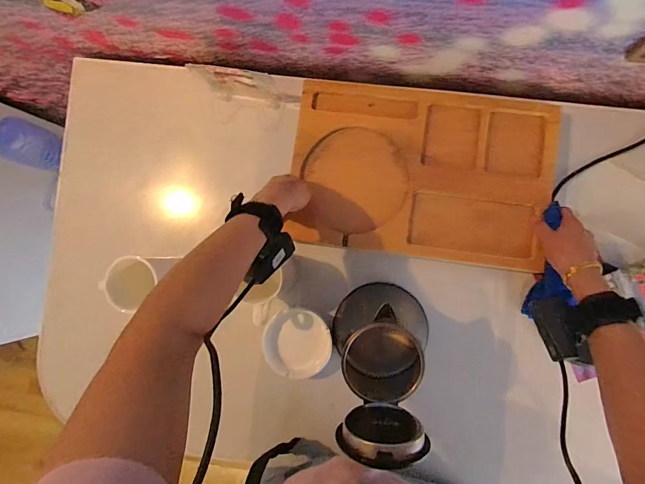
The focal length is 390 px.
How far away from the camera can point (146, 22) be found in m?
0.531

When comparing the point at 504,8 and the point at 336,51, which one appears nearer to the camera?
the point at 504,8

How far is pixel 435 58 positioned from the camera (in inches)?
20.15

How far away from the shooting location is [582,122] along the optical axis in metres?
0.532

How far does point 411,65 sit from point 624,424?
0.486 m

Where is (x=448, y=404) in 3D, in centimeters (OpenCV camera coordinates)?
(18.9, 24.2, 56.1)

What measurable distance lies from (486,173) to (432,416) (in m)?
0.363

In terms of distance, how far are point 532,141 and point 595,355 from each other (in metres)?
0.290

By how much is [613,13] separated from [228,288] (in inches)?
18.27

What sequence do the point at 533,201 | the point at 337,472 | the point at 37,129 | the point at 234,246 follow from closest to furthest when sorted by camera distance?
the point at 234,246 → the point at 337,472 → the point at 533,201 → the point at 37,129

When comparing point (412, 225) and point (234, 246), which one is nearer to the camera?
point (234, 246)

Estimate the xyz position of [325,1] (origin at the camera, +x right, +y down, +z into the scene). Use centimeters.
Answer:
(0.5, -26.7, 43.1)

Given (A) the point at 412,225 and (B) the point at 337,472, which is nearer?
(B) the point at 337,472

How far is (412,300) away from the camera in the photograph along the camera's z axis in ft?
1.865

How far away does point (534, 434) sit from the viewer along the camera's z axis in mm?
531

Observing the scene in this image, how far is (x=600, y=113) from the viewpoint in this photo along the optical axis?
52.4 cm

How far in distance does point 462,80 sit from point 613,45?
0.184 meters

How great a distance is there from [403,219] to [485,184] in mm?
124

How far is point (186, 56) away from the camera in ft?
1.999

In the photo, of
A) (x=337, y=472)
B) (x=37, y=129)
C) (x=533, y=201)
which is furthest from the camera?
(x=37, y=129)

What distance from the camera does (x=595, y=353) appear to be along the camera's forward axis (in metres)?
0.388

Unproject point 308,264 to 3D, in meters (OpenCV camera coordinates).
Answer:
(-0.019, 0.034, 0.594)

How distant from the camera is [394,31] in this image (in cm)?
46.9
